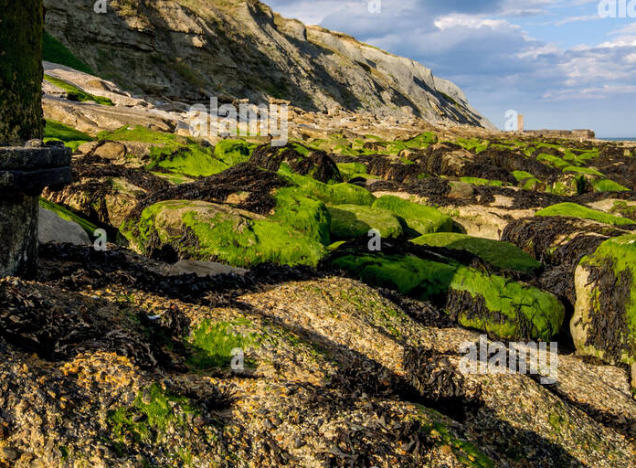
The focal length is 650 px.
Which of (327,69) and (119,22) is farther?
(327,69)

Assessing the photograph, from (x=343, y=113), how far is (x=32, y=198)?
38.4 meters

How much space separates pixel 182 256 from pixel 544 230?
17.6 ft

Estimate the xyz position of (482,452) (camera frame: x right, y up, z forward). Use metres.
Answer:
(0.72, -0.97, 3.16)

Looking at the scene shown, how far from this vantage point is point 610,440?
4.14 m

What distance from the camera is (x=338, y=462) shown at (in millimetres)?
2677

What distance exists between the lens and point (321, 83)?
45144mm

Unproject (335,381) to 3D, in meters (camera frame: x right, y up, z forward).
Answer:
(0.07, -0.71, 3.28)

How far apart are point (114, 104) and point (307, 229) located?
40.1 feet

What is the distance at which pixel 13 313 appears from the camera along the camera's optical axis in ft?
9.48

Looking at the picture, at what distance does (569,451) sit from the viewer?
12.7ft

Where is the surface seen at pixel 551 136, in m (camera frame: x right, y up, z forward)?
(16.53, 7.14, 48.37)

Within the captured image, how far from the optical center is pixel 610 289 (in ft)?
20.9

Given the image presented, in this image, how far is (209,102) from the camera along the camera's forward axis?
107 ft

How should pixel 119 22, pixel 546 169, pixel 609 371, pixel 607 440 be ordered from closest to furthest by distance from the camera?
1. pixel 607 440
2. pixel 609 371
3. pixel 546 169
4. pixel 119 22

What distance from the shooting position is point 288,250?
581cm

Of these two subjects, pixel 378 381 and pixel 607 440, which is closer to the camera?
pixel 378 381

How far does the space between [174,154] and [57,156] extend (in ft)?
21.7

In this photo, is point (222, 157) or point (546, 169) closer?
point (222, 157)

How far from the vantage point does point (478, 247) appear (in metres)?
8.03

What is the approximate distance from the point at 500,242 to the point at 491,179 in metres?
8.02

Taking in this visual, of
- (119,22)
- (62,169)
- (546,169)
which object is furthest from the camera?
(119,22)

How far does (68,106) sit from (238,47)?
2769 cm
